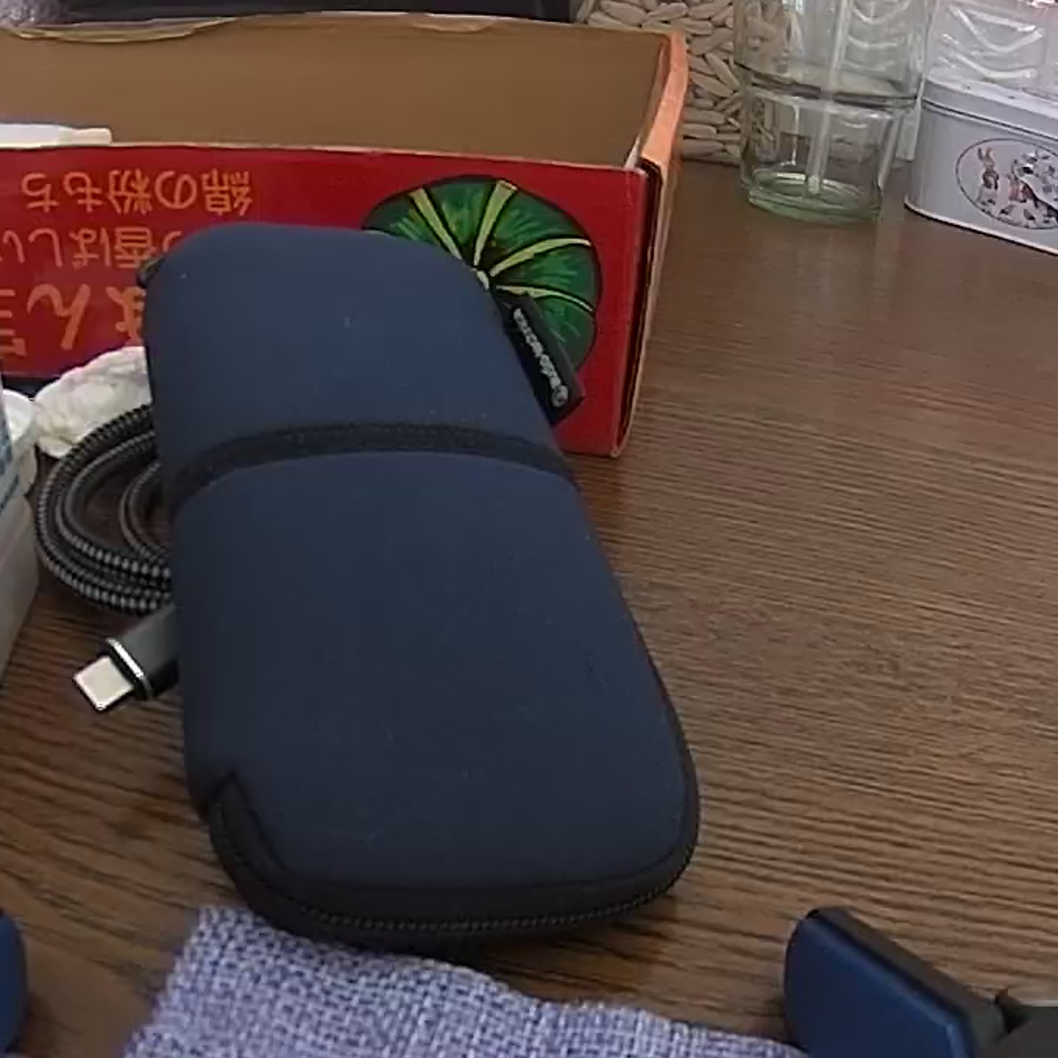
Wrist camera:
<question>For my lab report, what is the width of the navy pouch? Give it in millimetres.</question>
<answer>63</answer>
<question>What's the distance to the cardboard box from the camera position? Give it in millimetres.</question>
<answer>443</answer>
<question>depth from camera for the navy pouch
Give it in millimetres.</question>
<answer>147</answer>
